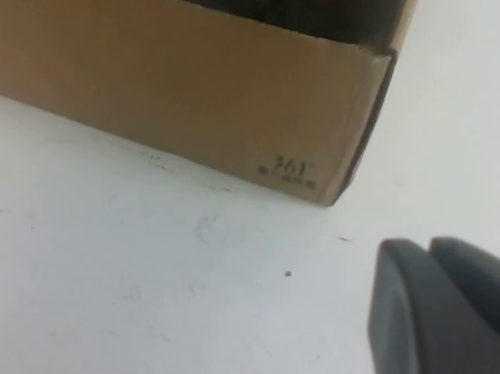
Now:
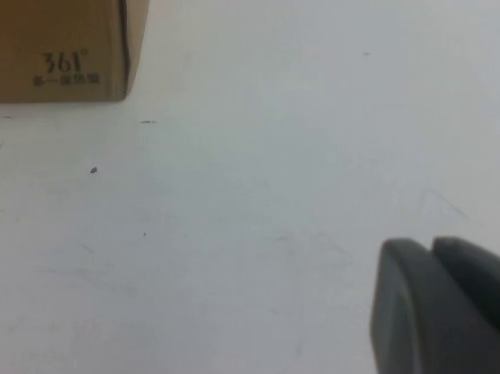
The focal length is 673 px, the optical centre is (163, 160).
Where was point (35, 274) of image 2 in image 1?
[221, 359]
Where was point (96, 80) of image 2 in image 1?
[312, 186]
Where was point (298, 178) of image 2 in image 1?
hidden
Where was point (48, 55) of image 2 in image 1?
[280, 157]
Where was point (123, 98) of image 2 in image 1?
[329, 205]
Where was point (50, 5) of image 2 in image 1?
[299, 126]
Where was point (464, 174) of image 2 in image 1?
out of view
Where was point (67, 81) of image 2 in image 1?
[287, 179]
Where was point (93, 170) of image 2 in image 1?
[288, 273]
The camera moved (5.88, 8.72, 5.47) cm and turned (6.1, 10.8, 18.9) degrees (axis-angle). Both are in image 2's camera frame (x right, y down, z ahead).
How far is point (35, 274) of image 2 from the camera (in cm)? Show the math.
In image 1: (221, 359)
Lens distortion: small
With the camera's turn undone = (221, 359) rotated by (-6.1, -10.8, -18.9) degrees = (171, 427)
Parallax in y = 427 - 274 = 153 px
Pixels from centre = 427 - 160 = 267 px
Depth = (focal length * move down - pixels from centre * move ahead) / parallax = (673 * 8.72 - 267 * 5.47) / 153 = (5868.56 - 1460.49) / 153 = 4408.07 / 153 = 28.8 cm
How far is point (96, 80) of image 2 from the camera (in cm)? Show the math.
In image 1: (312, 186)
Lens distortion: small
With the camera's turn undone = (312, 186) rotated by (-6.1, -10.8, -18.9) degrees = (197, 227)
Parallax in y = 227 - 80 = 147 px
Pixels from centre = 227 - 160 = 67 px
Depth = (focal length * move down - pixels from centre * move ahead) / parallax = (673 * 8.72 - 67 * 5.47) / 147 = (5868.56 - 366.49) / 147 = 5502.07 / 147 = 37.4 cm
